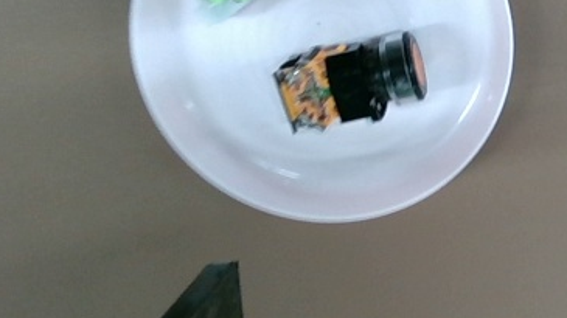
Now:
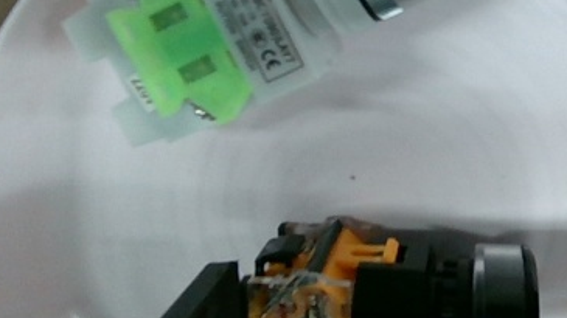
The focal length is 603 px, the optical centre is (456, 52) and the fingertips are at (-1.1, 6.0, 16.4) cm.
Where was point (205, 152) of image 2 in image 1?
[244, 27]
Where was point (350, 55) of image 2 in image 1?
out of view
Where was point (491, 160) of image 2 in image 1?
out of view
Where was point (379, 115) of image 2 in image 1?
out of view
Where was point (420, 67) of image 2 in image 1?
out of view
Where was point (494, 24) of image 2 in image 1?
out of view
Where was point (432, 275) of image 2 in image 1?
[362, 53]
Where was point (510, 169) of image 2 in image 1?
[395, 0]
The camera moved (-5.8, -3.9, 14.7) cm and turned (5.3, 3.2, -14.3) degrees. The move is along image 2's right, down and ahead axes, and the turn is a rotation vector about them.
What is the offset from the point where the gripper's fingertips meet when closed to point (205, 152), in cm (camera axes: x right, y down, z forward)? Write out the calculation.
Same point in image 1: (244, 27)
Lens distortion: small
Without the rotation = (244, 27) rotated by (-5.3, -3.2, 14.3) degrees = (213, 26)
Parallax in y = 26 - 152 = -126 px
Pixels from centre = 26 - 52 = -26 px
Depth = (focal length × move down - pixels from centre × move ahead) / parallax = (603 × (-3.9) - (-26) × 14.7) / (-126) = (-2351.7 - (-382.2)) / (-126) = -1969.5 / (-126) = 15.6 cm
Right of the camera = (x - centre x) × depth / focal length = (205 - 456) × 15.6 / 603 = -6.5 cm
Down from the camera = (y - centre y) × depth / focal length = (152 - 52) × 15.6 / 603 = 2.6 cm
From the fingertips = (right, down, depth) - fingertips = (-6.5, 2.6, 15.6) - (-1.1, 6.0, 16.4) = (-5.4, -3.4, -0.8) cm
Between the fingers? no
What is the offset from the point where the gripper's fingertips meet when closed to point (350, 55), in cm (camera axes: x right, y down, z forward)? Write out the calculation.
Same point in image 1: out of view, so can't triangulate
Depth ≈ 15.1 cm
Right of the camera = (x - centre x) × depth / focal length = (350 - 456) × 15.1 / 603 = -2.7 cm
Down from the camera = (y - centre y) × depth / focal length = (55 - 52) × 15.1 / 603 = 0.1 cm
From the fingertips = (right, down, depth) - fingertips = (-2.7, 0.1, 15.1) - (-1.1, 6.0, 16.4) = (-1.6, -5.9, -1.3) cm
Between the fingers? no
